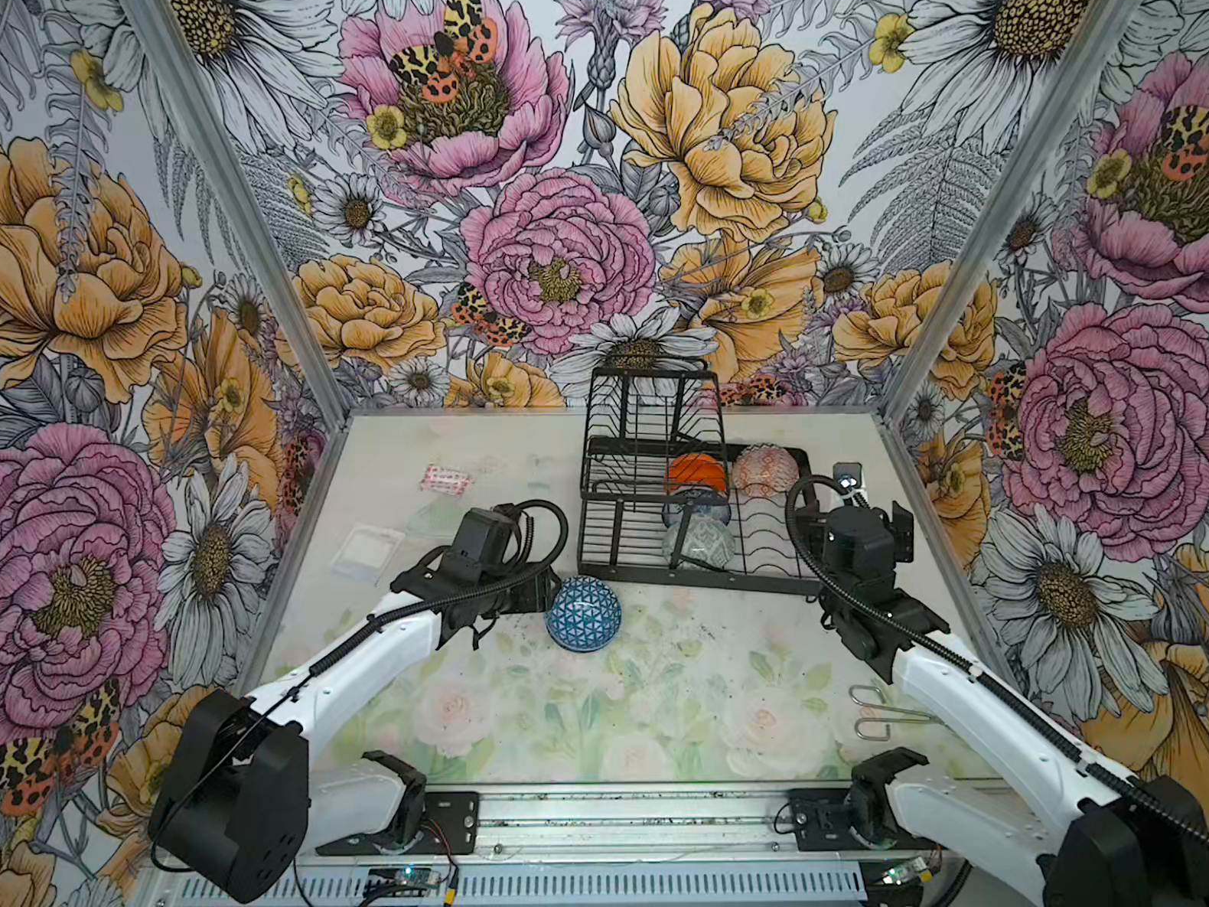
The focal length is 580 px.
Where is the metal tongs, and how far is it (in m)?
(852, 688), 0.868 m
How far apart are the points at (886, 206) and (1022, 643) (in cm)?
73.0
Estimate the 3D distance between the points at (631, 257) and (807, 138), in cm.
31.7
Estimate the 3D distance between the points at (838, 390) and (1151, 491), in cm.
60.0
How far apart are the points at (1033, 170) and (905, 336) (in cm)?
33.9
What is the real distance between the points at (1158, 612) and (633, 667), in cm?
66.1
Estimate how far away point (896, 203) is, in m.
0.945
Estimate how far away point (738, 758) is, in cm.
81.2
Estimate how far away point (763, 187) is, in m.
0.919
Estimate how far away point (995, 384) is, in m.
0.967
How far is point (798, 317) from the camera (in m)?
1.102
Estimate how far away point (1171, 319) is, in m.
0.676
